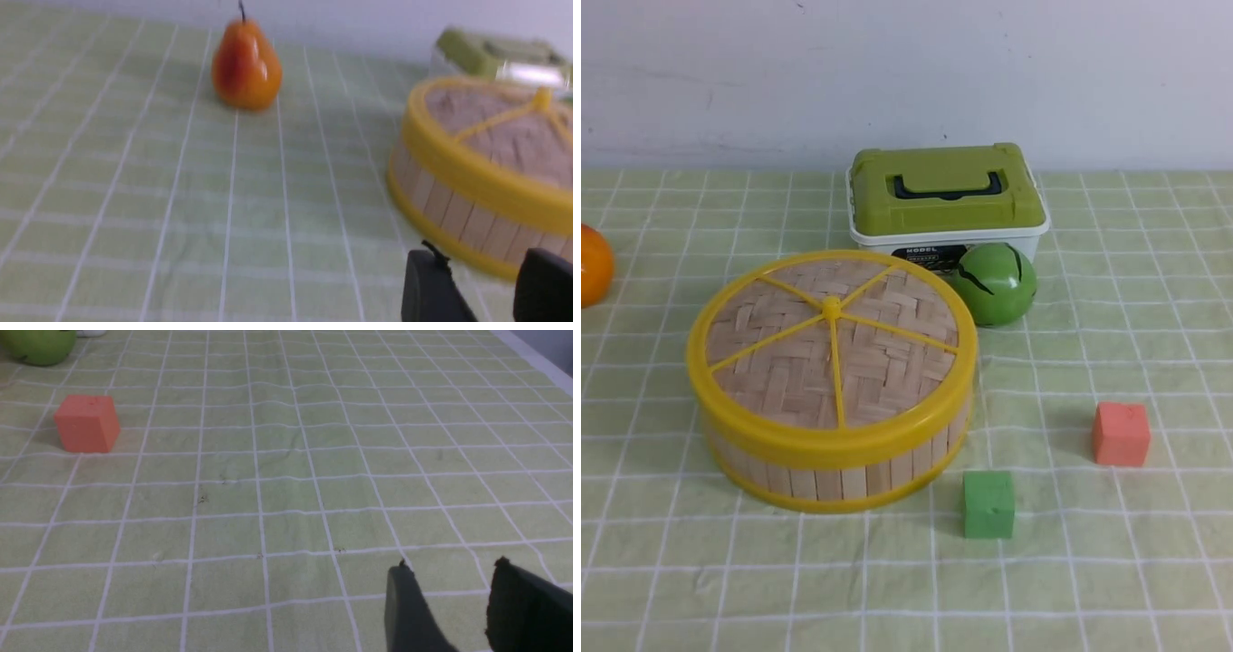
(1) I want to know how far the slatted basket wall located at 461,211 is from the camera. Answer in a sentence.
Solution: Looking through the camera, the slatted basket wall located at 461,211 is about 14.8 in away.
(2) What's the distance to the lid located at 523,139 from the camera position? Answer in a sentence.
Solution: In camera coordinates, the lid located at 523,139 has a depth of 15.0 in.
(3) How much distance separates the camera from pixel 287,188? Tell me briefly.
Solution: The distance from the camera to pixel 287,188 is 17.1 in.
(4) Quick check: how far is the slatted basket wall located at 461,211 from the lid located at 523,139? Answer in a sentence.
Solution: The distance of the slatted basket wall located at 461,211 from the lid located at 523,139 is about 3.1 in.
